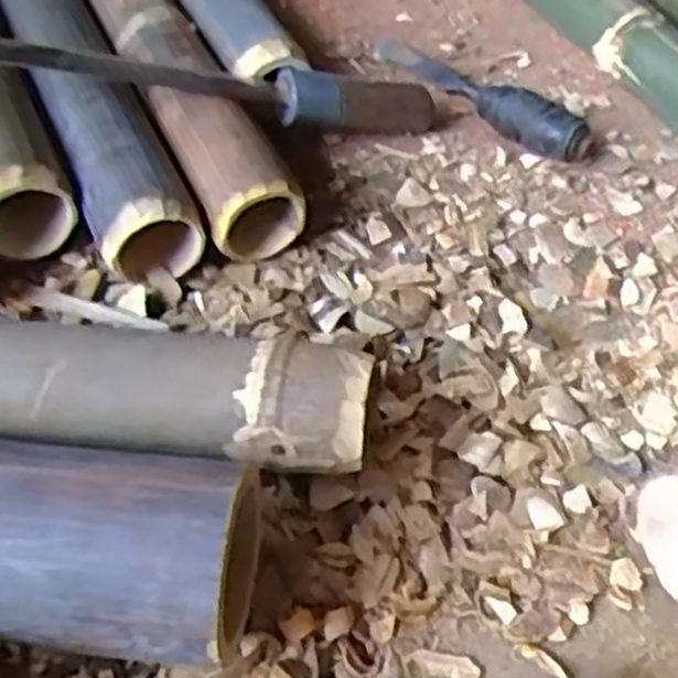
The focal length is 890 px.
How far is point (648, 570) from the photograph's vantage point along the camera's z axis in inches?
16.91

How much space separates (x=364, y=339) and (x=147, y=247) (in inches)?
5.22

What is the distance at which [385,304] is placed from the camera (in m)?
0.523

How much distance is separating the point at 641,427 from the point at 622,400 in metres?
0.019

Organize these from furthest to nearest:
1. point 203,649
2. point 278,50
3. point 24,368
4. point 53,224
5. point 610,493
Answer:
point 278,50
point 53,224
point 610,493
point 24,368
point 203,649

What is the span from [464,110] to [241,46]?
0.545ft

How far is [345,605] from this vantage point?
408 millimetres

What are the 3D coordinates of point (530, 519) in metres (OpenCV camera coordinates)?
(0.095, 0.089, 0.441)

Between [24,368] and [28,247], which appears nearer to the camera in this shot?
[24,368]

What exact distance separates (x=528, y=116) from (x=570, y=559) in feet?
0.987

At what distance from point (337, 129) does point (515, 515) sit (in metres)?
0.292

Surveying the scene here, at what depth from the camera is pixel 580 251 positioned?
55.0 centimetres

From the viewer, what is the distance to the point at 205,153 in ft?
1.719

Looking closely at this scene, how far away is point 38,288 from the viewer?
52.0 centimetres

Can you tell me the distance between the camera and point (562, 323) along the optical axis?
522 mm

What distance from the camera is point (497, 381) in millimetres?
487

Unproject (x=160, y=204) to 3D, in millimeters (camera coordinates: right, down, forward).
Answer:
(-99, -75, 494)

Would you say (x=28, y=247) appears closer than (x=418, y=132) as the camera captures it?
Yes

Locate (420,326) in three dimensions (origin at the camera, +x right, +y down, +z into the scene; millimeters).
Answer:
(47, -7, 506)

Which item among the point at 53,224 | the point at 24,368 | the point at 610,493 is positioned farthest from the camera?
the point at 53,224

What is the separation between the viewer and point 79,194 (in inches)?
20.90

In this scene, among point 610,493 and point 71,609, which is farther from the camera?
point 610,493

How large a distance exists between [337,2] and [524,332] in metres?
0.372
